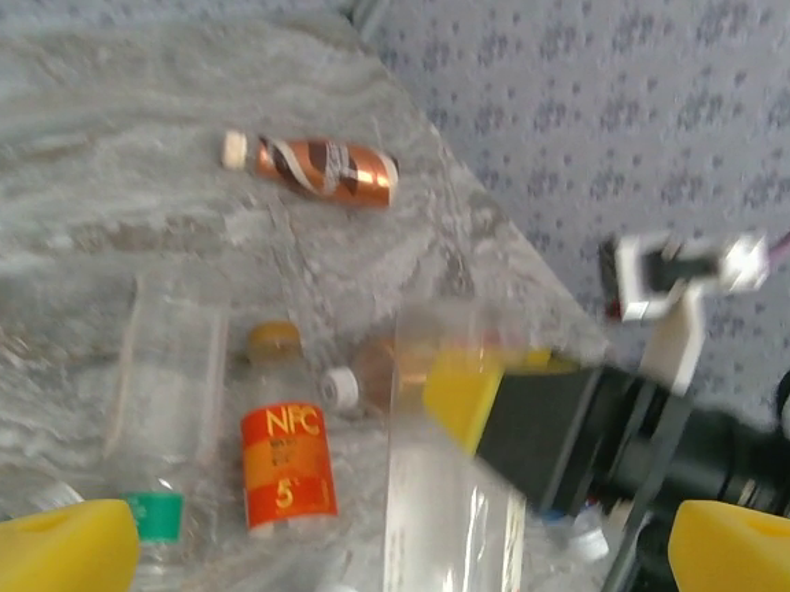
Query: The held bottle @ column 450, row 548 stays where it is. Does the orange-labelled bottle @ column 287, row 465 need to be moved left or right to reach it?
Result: right
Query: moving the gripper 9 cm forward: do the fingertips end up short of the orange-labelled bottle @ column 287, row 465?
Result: yep
